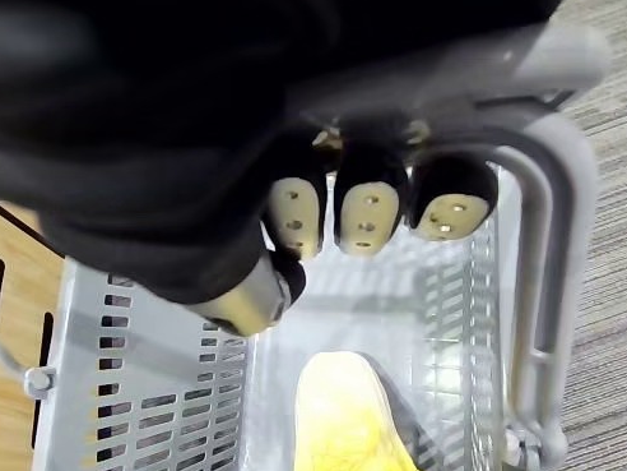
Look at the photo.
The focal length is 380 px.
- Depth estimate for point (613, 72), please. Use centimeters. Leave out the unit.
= 68.5
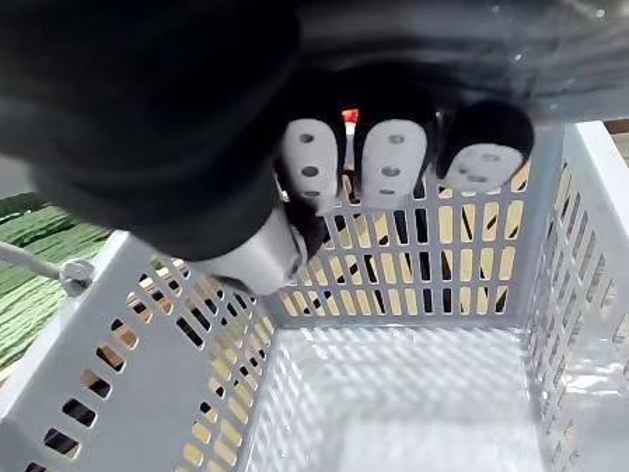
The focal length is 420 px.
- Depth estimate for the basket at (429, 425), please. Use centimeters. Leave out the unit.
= 32.0
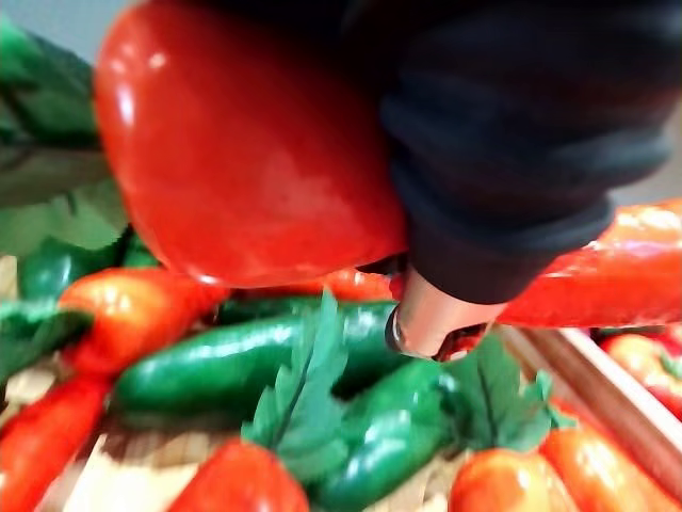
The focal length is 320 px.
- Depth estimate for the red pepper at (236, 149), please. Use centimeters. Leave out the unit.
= 5.9
